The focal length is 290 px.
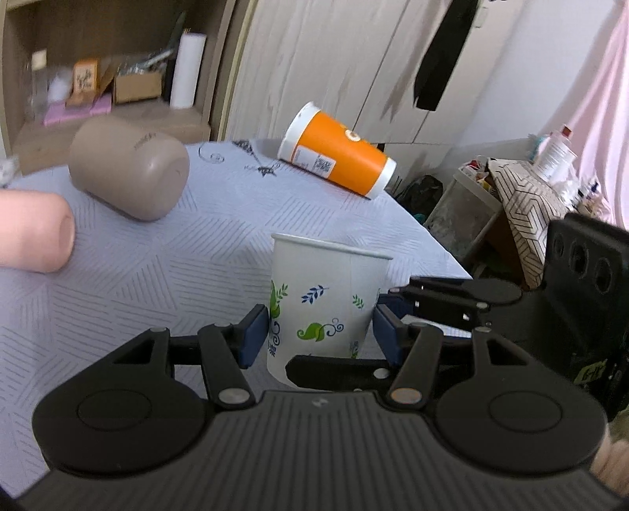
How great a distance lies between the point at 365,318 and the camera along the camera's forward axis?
0.465 ft

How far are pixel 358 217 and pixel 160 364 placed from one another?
11.76 inches

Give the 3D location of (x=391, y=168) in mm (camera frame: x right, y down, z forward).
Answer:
(92, -92, 351)

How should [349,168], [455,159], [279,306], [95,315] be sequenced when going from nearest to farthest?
[279,306] < [95,315] < [349,168] < [455,159]

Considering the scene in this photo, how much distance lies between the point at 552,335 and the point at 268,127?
66.5cm

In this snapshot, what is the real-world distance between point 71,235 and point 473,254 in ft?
3.841

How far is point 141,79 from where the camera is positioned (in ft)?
1.688

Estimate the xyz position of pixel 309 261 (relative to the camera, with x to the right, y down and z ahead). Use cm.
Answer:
(-0.4, 0.8, 13.0)

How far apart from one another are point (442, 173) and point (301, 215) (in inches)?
51.82

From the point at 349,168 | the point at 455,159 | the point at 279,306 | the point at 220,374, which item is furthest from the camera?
the point at 455,159

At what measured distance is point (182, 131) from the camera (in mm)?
556

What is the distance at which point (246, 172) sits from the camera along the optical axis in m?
0.333

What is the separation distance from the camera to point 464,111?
3.752ft

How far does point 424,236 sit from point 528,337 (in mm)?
252

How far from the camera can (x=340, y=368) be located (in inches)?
4.79

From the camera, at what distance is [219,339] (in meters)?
0.090

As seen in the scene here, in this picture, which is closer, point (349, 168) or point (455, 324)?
point (455, 324)

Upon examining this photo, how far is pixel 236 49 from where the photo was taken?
468 millimetres

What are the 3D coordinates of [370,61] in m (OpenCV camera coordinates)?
(0.135, -0.468, 0.646)

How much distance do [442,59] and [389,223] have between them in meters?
0.578

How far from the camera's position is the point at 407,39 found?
63.8 centimetres

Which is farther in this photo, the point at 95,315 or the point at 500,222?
the point at 500,222

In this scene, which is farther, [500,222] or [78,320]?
[500,222]
